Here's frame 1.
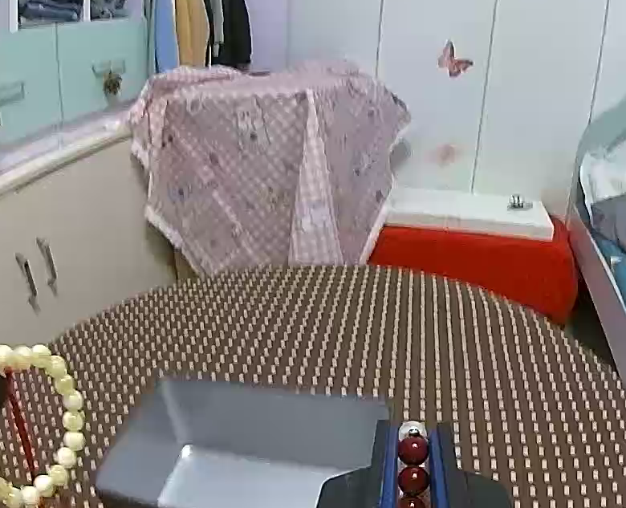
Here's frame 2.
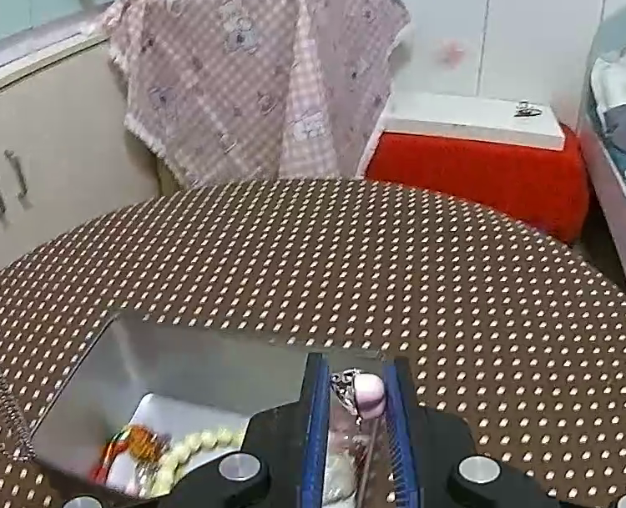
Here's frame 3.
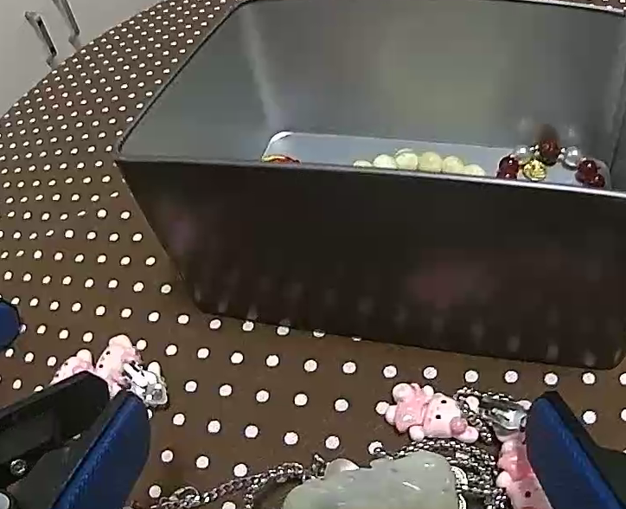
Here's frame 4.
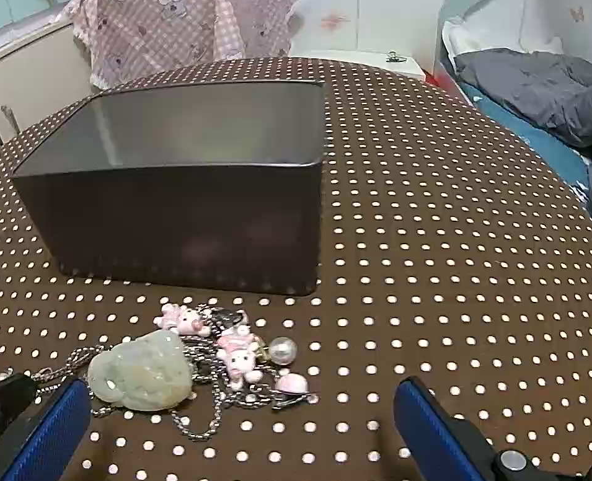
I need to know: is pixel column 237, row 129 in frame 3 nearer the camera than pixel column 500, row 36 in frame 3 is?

Nope.

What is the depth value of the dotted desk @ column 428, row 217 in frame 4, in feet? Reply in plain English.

Looks like 0.7 feet.

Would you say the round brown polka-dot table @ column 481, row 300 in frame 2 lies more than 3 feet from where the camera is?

Nope.

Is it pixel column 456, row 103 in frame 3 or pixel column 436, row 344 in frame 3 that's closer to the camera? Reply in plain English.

Pixel column 436, row 344 in frame 3 is the nearer one.

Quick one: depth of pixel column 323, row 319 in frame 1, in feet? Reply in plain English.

About 1.5 feet from the camera.

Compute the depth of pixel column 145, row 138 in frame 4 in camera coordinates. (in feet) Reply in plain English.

0.7 feet, roughly.

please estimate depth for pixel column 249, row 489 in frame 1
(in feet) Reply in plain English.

Depth: 0.9 feet.

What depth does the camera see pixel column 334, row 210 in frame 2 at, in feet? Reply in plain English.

About 1.5 feet.

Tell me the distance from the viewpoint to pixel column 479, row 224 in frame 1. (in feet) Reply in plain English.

The camera is 5.0 feet from pixel column 479, row 224 in frame 1.

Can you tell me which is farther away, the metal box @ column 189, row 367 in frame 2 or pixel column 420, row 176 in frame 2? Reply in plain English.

Pixel column 420, row 176 in frame 2 lies farther out.

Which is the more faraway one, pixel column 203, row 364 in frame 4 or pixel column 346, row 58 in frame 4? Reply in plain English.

Pixel column 346, row 58 in frame 4, I'd say.

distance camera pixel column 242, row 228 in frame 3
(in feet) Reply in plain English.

Pixel column 242, row 228 in frame 3 sits about 0.4 feet away.

